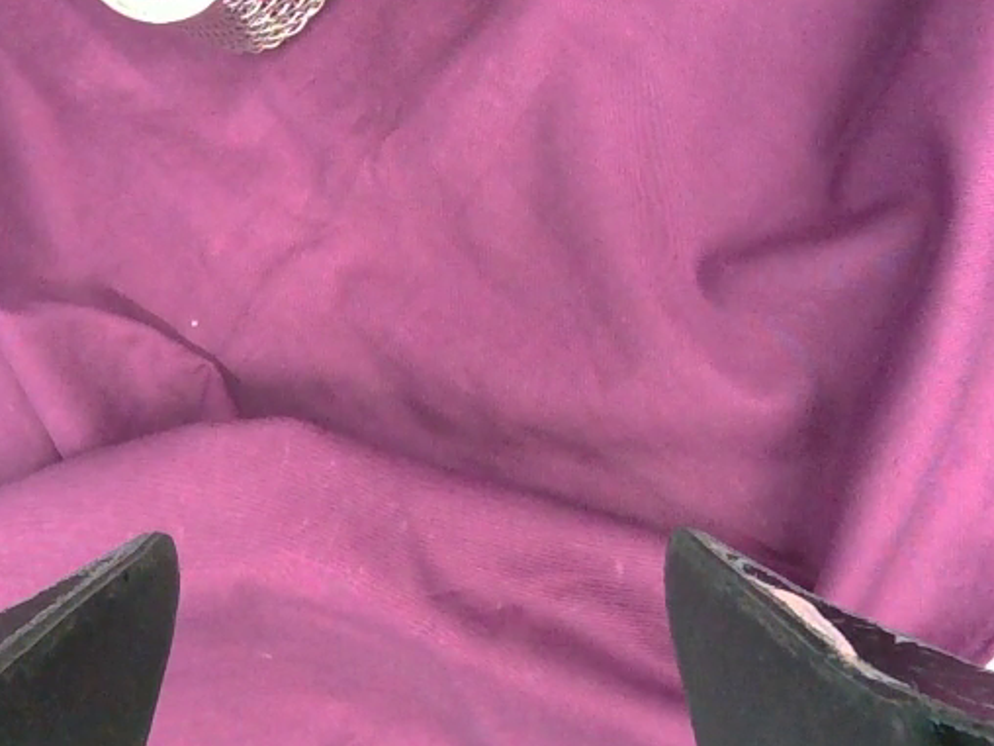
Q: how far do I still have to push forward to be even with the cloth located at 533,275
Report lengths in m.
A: About 0.142 meters.
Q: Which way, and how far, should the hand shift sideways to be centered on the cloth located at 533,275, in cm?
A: 3.8 centimeters to the right.
